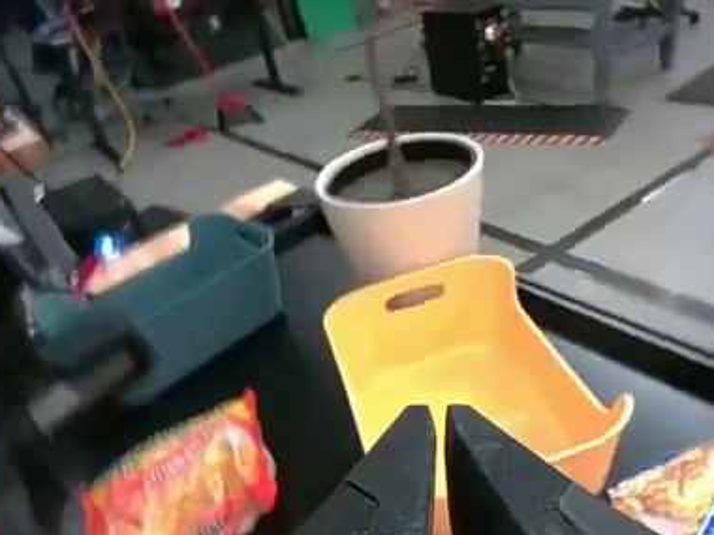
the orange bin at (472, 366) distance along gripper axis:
34.4 cm
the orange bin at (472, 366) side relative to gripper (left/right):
right
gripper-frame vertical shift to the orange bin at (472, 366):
down by 13.4 cm
